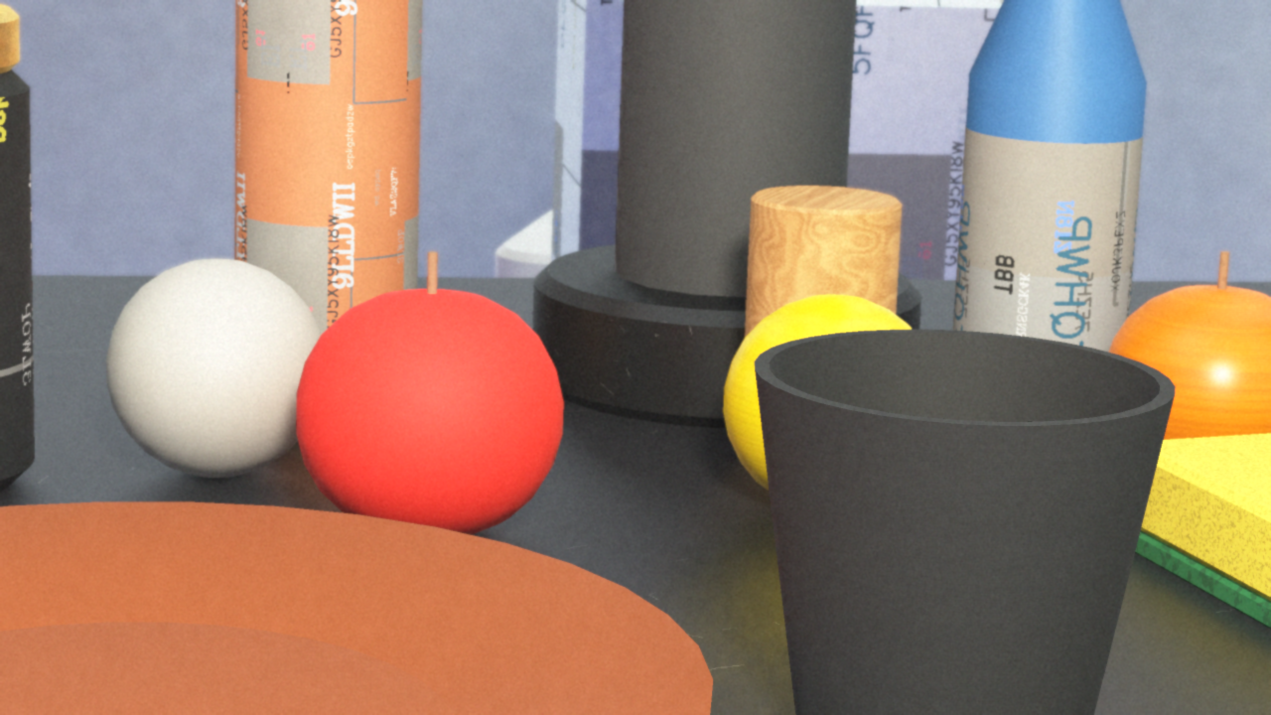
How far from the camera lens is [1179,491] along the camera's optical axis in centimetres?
68.5

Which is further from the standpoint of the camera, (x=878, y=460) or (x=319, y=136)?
(x=319, y=136)

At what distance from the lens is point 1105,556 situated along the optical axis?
0.54m

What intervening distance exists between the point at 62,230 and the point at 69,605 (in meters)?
2.98

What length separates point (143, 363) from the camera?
2.362 feet

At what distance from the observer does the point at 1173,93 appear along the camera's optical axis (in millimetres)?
3220

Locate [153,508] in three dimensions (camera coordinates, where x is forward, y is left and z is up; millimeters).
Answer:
(656, 113, -35)

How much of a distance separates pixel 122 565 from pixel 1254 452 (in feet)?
0.92

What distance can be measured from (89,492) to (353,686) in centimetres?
17.5

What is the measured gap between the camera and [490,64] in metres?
3.38

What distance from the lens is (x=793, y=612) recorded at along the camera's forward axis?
1.816 feet

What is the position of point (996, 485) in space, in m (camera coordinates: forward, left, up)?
(0.518, -0.067, -0.024)

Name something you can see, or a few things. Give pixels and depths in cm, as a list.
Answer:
- ball (211, 366): 71.6 cm

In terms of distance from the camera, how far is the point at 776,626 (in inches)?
25.22

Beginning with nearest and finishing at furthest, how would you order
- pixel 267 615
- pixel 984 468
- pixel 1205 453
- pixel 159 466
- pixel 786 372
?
1. pixel 984 468
2. pixel 786 372
3. pixel 267 615
4. pixel 1205 453
5. pixel 159 466

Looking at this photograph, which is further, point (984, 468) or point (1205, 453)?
point (1205, 453)

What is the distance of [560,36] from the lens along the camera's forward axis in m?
1.90

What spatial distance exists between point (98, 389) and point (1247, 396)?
337 millimetres
